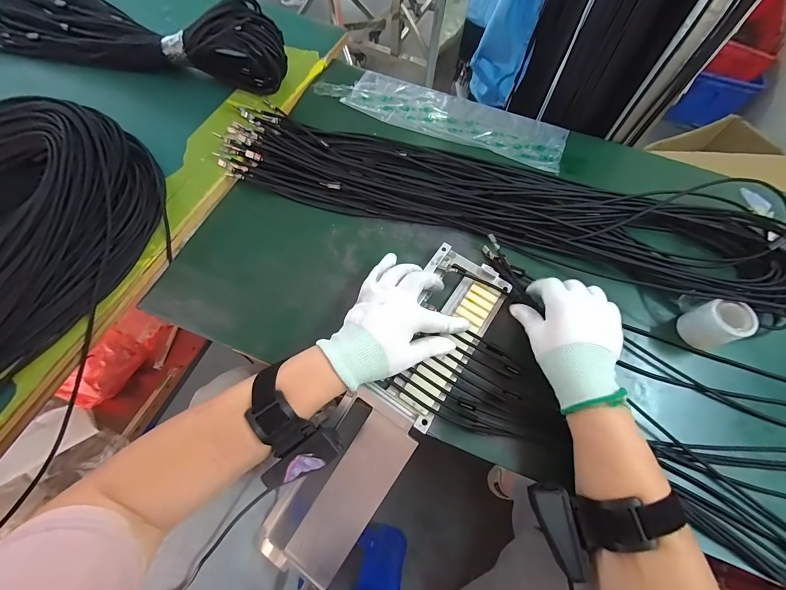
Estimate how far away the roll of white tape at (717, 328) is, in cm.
38.2
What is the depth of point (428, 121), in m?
0.539
